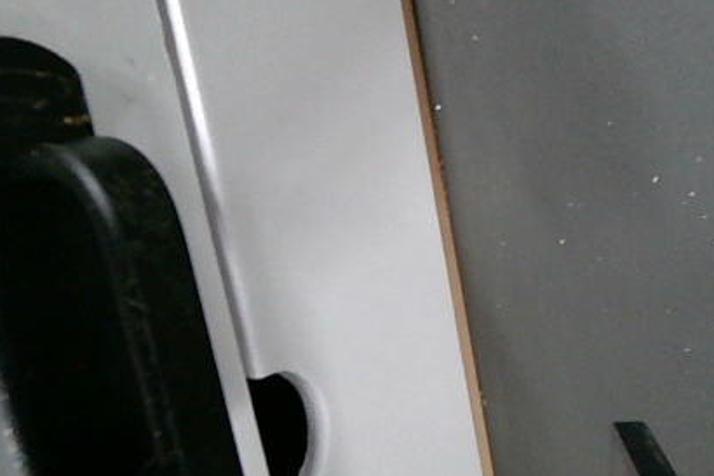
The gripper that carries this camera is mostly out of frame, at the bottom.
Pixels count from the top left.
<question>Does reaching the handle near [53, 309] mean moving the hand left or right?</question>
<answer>Left</answer>
